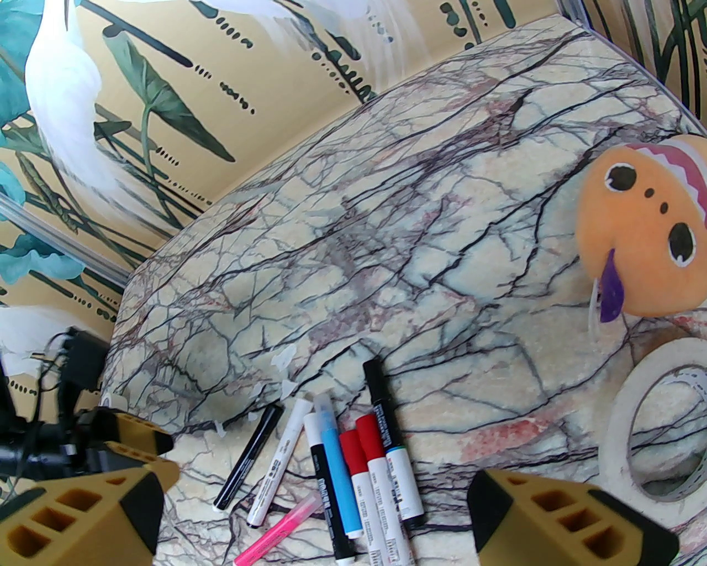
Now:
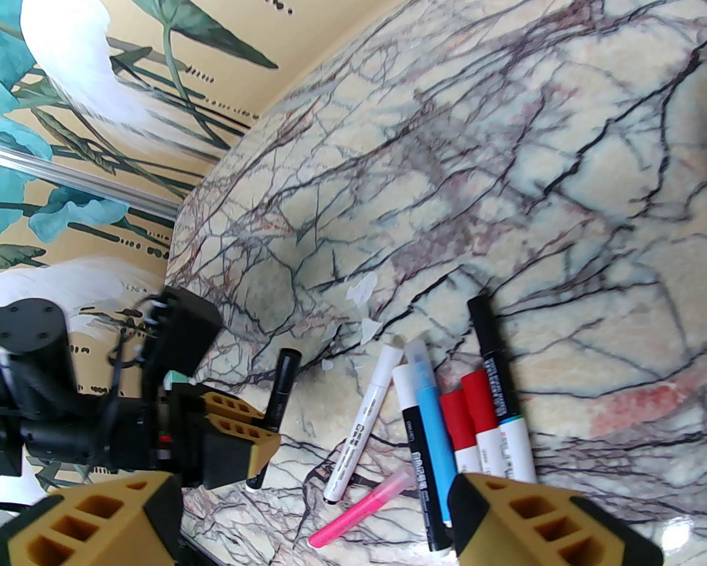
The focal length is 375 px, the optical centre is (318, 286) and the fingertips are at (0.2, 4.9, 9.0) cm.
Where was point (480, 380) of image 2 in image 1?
[371, 421]
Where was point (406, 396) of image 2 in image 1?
[314, 436]
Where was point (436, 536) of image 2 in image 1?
[339, 546]
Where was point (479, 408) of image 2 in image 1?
[369, 442]
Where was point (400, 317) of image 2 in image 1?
[312, 378]
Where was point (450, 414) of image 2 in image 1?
[347, 448]
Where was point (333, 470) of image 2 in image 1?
[254, 500]
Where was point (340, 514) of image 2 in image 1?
[260, 537]
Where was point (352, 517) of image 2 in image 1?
[271, 538]
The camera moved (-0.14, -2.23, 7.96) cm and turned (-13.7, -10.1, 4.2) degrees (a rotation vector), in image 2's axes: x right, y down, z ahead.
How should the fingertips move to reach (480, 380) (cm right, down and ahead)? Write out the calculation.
Match in image 1: (371, 421)
Lens distortion: small
Without the rotation = (371, 421) rotated by (13.7, 10.1, -4.2) degrees = (443, 323)
Disparity in y = 323 - 380 = -57 px
Pixels from centre = 323 - 286 = 37 px
Depth = (focal length × move down - pixels from centre × move ahead) / disparity = (375 × (-2.23) - 37 × 7.96) / (-57) = (-836.25 - 294.52) / (-57) = -1130.77 / (-57) = 19.8 cm
Right of the camera ≈ 9.5 cm
Down from the camera ≈ 5.5 cm
Offset = (right, down, depth) - fingertips = (9.5, 5.5, 19.8) - (0.2, 4.9, 9.0) = (9.3, 0.6, 10.8) cm
Between the fingers? no
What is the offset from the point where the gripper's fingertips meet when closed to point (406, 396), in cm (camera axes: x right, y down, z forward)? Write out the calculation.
Match in image 1: (314, 436)
Lens distortion: too large to triangulate
Depth ≈ 24.1 cm
Right of the camera ≈ 6.0 cm
Down from the camera ≈ 7.4 cm
Offset = (right, down, depth) - fingertips = (6.0, 7.4, 24.1) - (0.2, 4.9, 9.0) = (5.8, 2.5, 15.1) cm
Between the fingers? no
